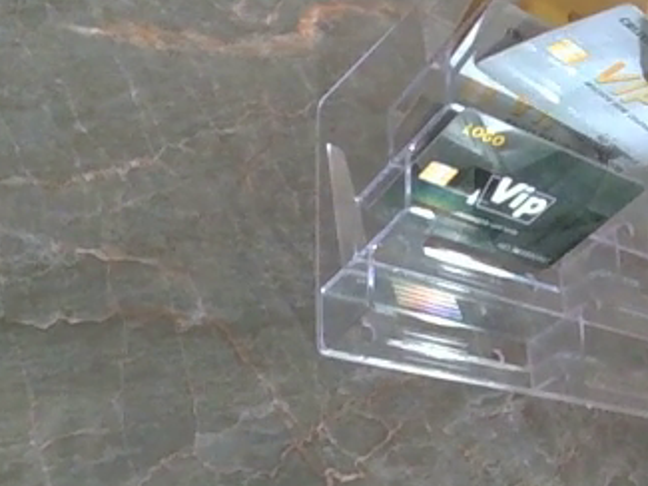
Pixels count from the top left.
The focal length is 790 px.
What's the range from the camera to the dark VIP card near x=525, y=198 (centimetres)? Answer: Close to 26.3 centimetres.
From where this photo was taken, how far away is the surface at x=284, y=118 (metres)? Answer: That's 0.297 metres.
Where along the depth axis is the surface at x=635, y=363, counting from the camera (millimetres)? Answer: Estimated at 346 millimetres.
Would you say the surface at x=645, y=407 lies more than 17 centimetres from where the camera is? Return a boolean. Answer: True
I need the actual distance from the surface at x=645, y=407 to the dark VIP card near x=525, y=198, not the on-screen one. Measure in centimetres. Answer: Roughly 14.0 centimetres.
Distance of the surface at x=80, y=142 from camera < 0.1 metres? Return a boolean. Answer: False
